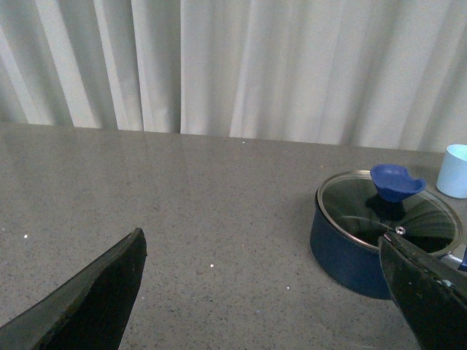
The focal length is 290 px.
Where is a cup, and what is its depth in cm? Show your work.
Position in the image: (451, 184)
Edge pixels: (451, 145), (451, 196)
Span in pixels = 196 - 145 = 51 px
True span ≈ 9.7 cm
Distance from the camera = focal length × true span / span in pixels = 290 × 9.7 / 51 = 55.2 cm
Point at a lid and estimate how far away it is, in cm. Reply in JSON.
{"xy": [428, 216], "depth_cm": 37.4}
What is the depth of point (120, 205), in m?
0.510
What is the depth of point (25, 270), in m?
0.388
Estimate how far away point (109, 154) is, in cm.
67.7
